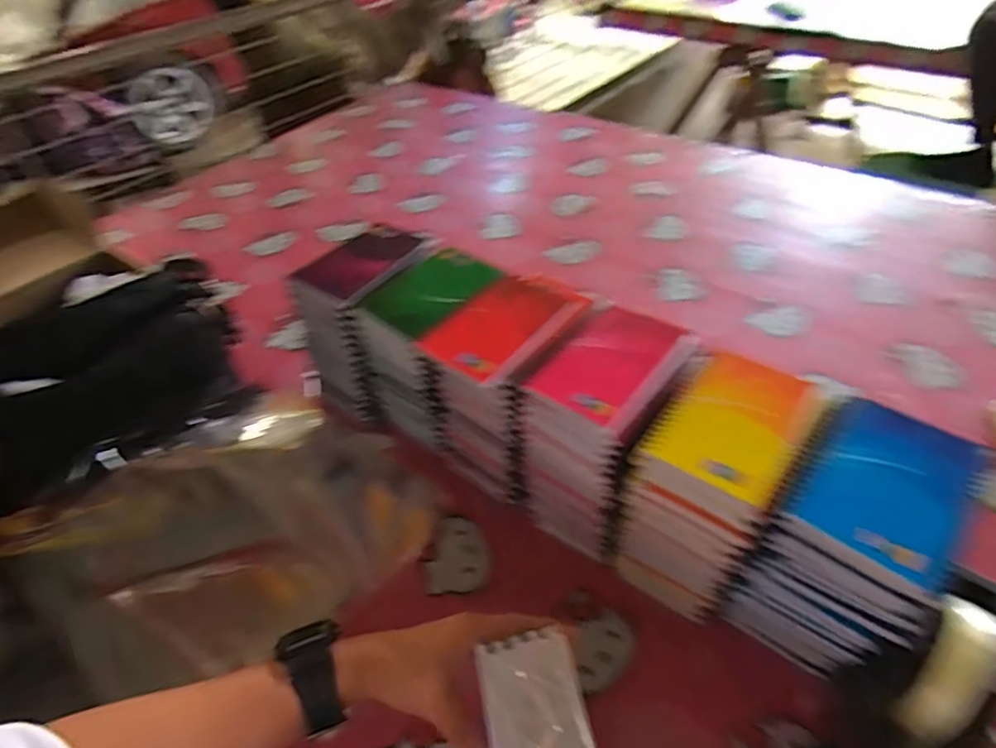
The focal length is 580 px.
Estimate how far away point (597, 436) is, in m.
0.483
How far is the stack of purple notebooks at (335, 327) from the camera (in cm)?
66.8
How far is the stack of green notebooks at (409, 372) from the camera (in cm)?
62.3
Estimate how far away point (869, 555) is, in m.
0.390
